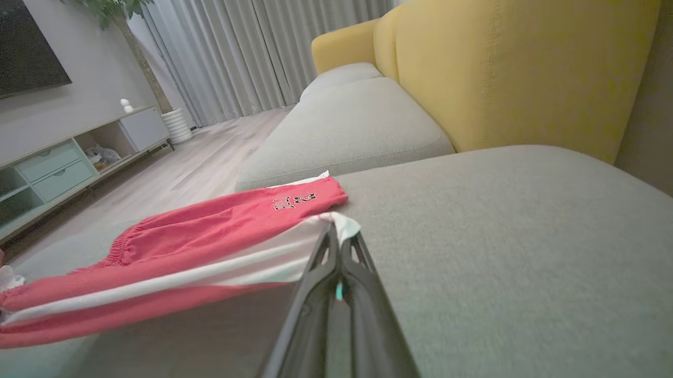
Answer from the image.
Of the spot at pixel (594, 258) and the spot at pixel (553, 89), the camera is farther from the spot at pixel (553, 89).
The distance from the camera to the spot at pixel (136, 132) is two hundred forty-six centimetres.
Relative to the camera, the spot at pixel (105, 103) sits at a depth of two hundred fifty-eight centimetres.
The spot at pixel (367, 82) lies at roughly one hundred thirty-five centimetres from the camera.
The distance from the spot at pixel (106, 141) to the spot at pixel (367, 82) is two hundred fifty-two centimetres.
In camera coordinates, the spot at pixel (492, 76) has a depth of forty-nine centimetres.
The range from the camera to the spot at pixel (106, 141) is two hundred forty centimetres.
